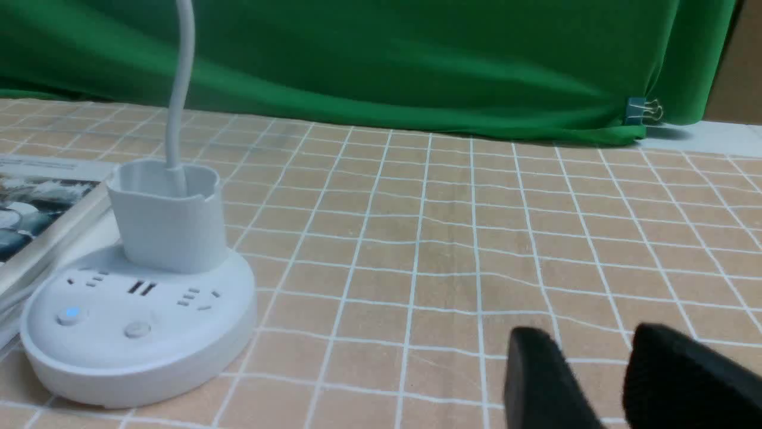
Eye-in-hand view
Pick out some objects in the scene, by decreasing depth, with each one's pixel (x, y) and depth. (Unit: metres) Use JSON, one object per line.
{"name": "black binder clip", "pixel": [638, 109], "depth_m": 0.630}
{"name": "green cloth", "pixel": [555, 70], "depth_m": 0.624}
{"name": "book", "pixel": [46, 203], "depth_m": 0.412}
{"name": "white desk lamp", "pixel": [153, 316], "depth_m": 0.322}

